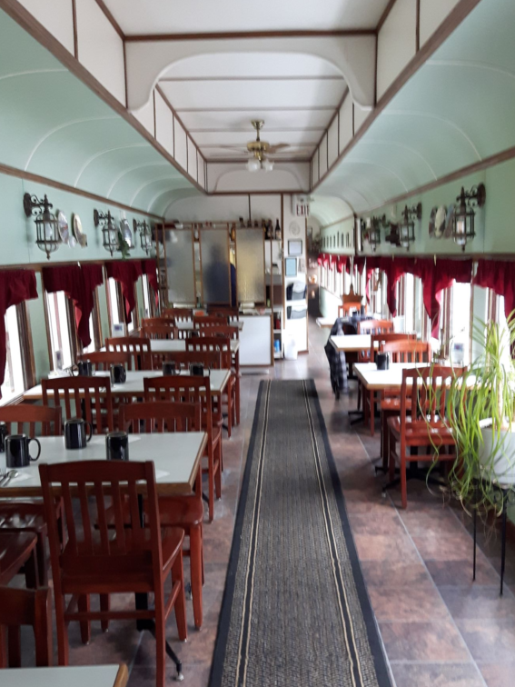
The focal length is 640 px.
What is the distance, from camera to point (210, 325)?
7676 millimetres

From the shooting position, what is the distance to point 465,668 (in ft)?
9.12

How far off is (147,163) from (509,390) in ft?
17.6

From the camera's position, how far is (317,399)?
8152mm

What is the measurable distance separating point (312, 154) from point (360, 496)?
24.5 feet

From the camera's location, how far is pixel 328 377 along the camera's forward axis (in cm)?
960

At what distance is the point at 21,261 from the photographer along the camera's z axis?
5.16 metres

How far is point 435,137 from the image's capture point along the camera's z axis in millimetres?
5428

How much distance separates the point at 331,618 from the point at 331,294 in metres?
14.0

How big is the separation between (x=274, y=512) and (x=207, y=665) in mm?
1749

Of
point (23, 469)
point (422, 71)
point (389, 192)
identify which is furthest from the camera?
point (389, 192)

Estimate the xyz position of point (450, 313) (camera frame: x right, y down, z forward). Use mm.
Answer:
(1953, -303, 6448)

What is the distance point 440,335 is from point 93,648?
4.77m

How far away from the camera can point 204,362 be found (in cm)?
559

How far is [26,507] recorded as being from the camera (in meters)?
3.39

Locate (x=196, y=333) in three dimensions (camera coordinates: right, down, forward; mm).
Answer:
(-742, -121, 7866)

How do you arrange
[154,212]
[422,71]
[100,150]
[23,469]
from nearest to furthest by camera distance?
[23,469]
[422,71]
[100,150]
[154,212]

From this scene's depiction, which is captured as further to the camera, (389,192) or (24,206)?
(389,192)

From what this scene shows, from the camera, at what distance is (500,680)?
106 inches

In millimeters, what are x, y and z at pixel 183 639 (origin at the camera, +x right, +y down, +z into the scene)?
(-358, 1438, 3029)

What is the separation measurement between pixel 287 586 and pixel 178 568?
0.84 meters

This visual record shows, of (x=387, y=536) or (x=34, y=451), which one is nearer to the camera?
(x=34, y=451)

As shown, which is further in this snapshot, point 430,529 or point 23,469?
point 430,529
